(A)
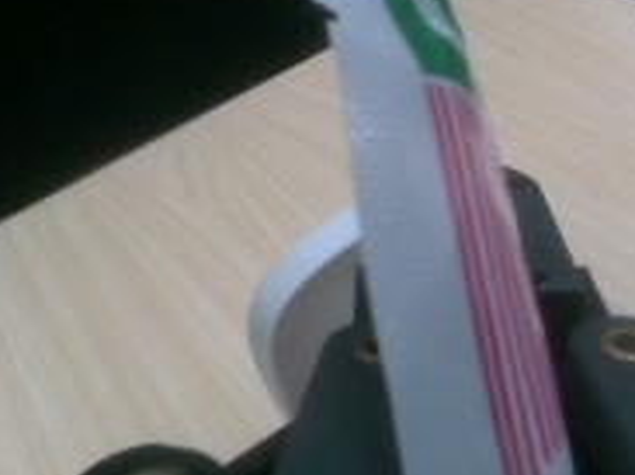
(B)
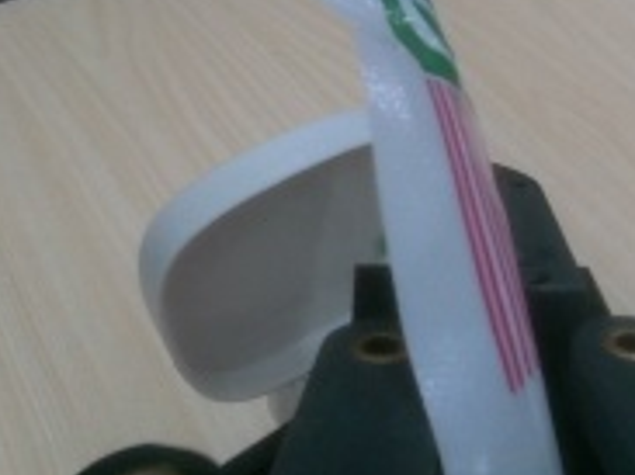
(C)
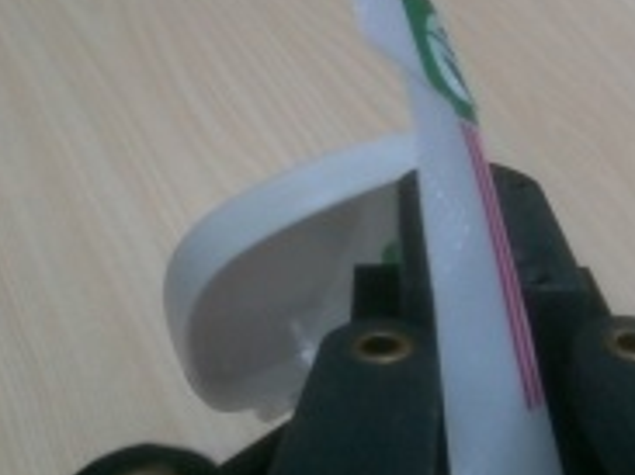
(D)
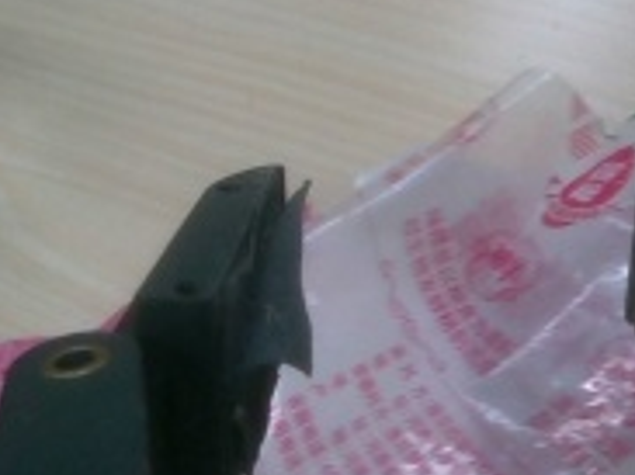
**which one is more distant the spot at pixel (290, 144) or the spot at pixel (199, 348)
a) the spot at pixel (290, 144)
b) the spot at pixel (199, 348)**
a) the spot at pixel (290, 144)

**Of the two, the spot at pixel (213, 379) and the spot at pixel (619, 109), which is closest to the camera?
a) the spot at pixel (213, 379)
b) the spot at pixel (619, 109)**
a) the spot at pixel (213, 379)

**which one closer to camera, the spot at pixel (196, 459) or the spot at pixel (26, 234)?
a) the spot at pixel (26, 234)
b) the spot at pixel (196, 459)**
b) the spot at pixel (196, 459)

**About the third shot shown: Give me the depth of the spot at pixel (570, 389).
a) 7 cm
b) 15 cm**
a) 7 cm

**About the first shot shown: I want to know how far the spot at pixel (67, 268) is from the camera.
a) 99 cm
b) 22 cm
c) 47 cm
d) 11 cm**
c) 47 cm

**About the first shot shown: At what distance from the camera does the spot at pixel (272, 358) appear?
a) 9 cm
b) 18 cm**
b) 18 cm

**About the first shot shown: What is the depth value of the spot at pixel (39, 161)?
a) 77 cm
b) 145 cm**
a) 77 cm

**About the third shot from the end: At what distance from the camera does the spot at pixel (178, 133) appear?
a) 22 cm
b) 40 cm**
b) 40 cm

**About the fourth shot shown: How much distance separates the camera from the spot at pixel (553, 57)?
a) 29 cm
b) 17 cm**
a) 29 cm

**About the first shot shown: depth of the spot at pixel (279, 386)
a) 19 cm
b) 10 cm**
a) 19 cm

